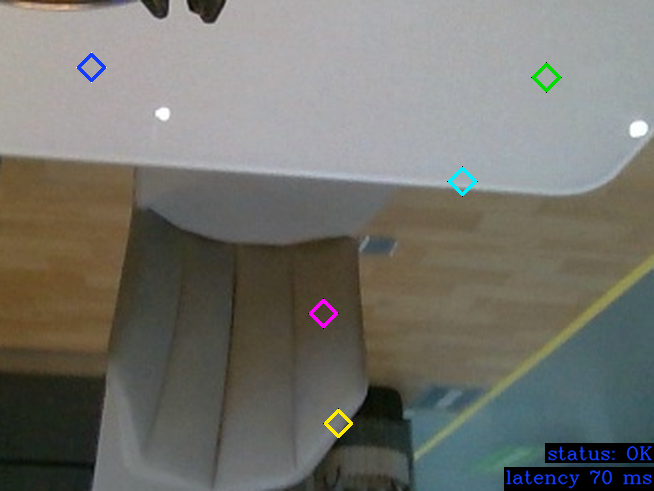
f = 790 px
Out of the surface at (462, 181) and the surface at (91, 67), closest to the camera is the surface at (91, 67).
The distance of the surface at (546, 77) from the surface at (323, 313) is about 0.91 m.
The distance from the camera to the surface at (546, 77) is 0.68 m.
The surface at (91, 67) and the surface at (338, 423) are 0.95 m apart.
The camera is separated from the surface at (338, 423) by 1.45 m.
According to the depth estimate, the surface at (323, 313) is 1.52 m from the camera.
